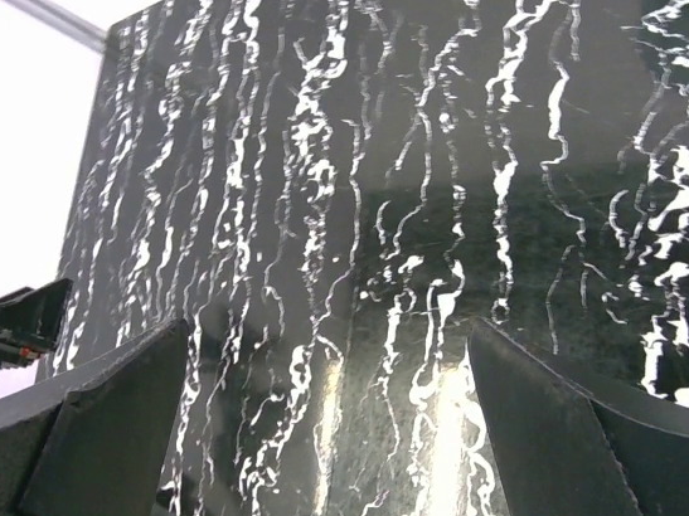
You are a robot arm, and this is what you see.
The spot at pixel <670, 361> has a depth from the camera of 12.2 in.
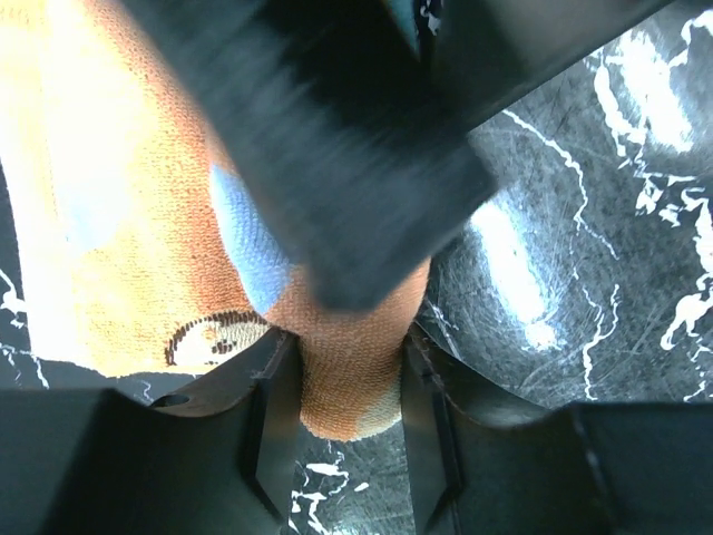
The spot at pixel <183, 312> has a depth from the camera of 5.4 in.
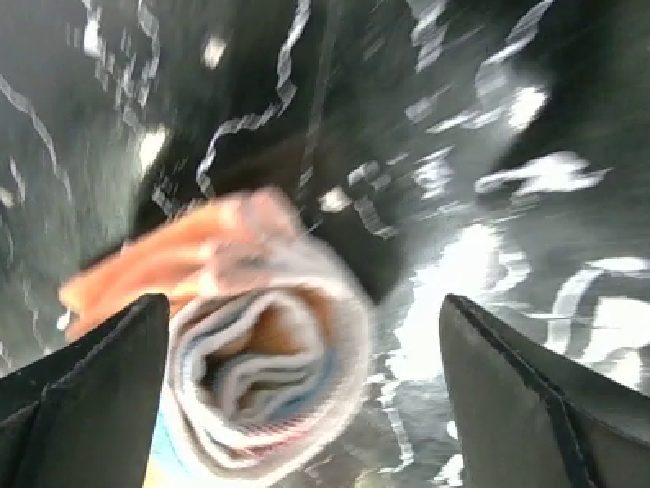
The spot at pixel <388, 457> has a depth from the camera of 10.0 in.
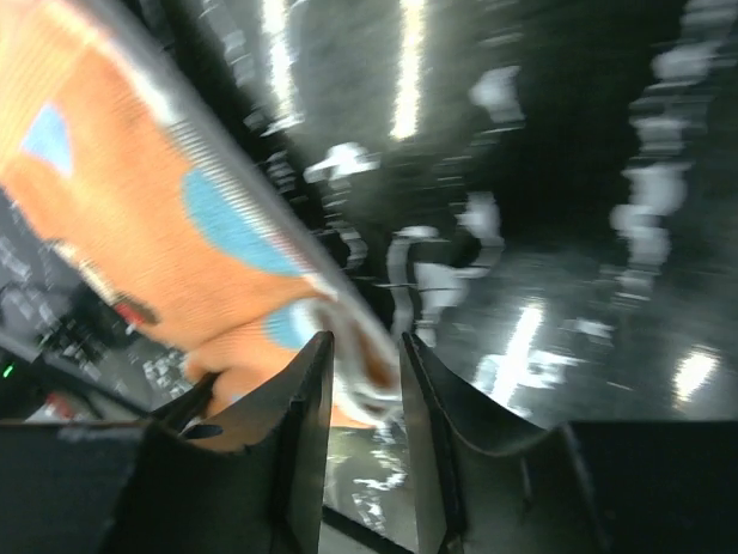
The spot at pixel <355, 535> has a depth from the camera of 14.1 in.
